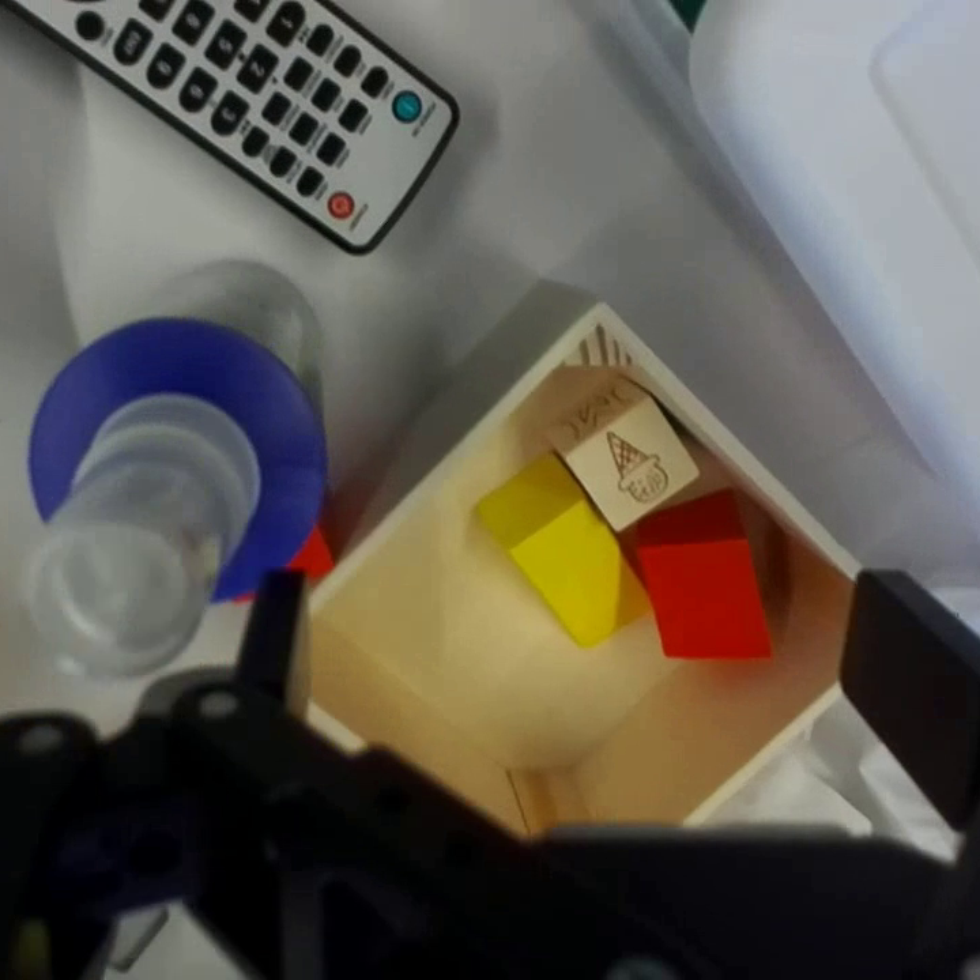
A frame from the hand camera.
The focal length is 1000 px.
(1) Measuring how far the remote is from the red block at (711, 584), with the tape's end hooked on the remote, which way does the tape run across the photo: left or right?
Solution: right
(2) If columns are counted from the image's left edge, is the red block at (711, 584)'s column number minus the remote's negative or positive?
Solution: positive
